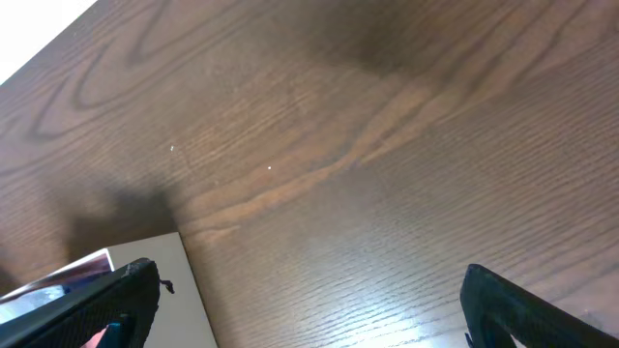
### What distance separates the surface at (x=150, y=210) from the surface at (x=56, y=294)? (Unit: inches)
approx 4.7 inches

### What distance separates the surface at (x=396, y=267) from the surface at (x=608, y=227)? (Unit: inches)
approx 6.4 inches

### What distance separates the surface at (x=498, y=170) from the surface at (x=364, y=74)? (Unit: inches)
approx 5.7 inches

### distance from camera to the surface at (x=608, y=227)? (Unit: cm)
It's 23.6 centimeters away.

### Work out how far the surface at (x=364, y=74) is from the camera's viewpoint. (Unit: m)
The surface at (x=364, y=74) sits about 0.297 meters away.

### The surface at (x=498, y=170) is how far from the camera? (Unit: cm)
It's roughly 26.0 centimeters from the lens.

